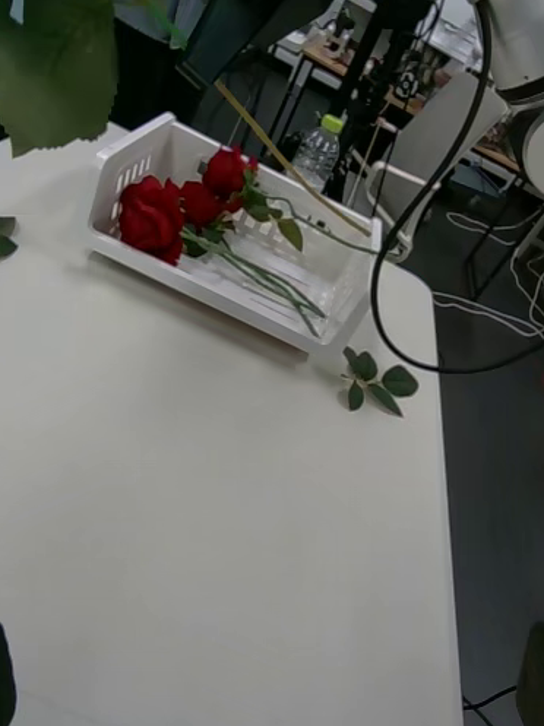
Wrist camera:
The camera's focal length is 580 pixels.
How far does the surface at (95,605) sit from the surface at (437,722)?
~28.1 centimeters

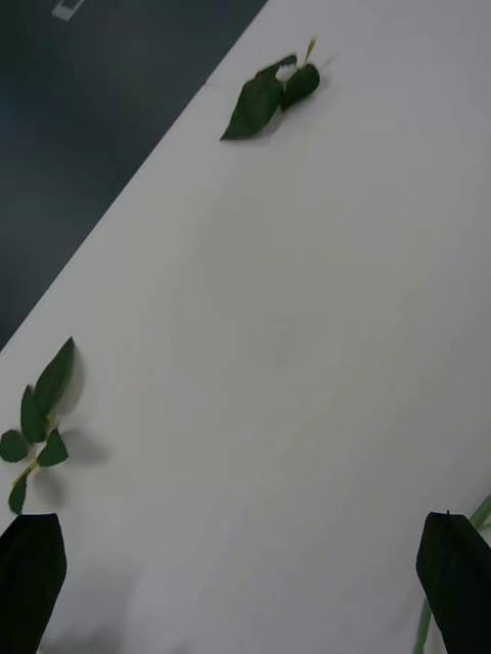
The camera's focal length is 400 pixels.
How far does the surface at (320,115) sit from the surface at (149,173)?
~17.9 centimeters

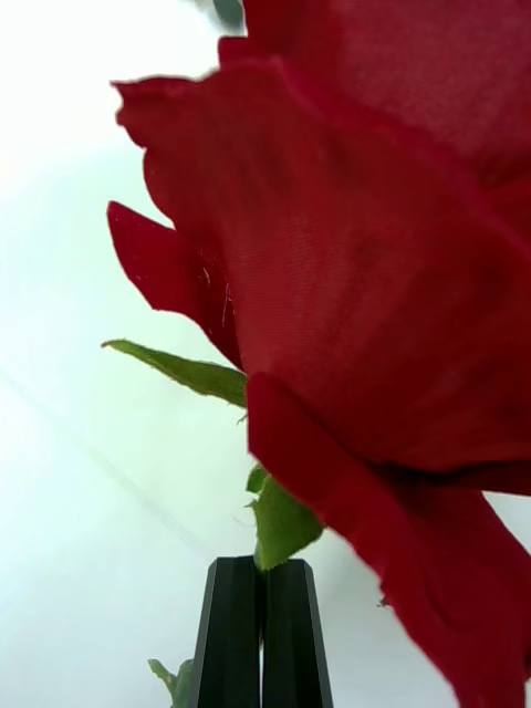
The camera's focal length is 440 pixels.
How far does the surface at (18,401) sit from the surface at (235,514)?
~13.8 centimeters

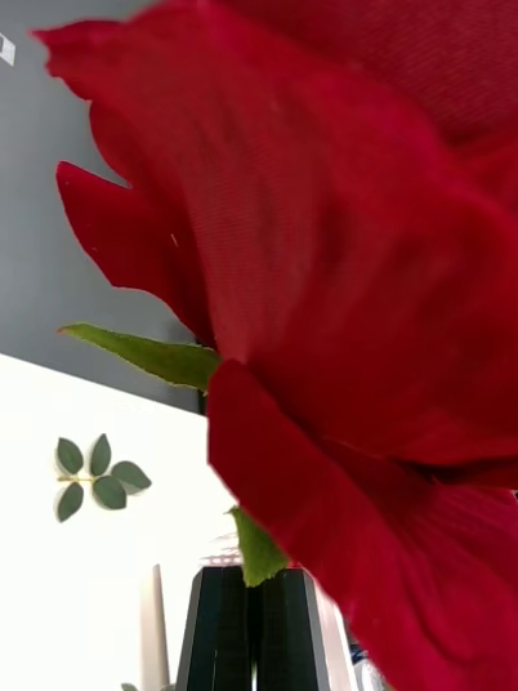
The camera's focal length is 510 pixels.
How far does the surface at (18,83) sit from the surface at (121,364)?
~122.7 centimeters

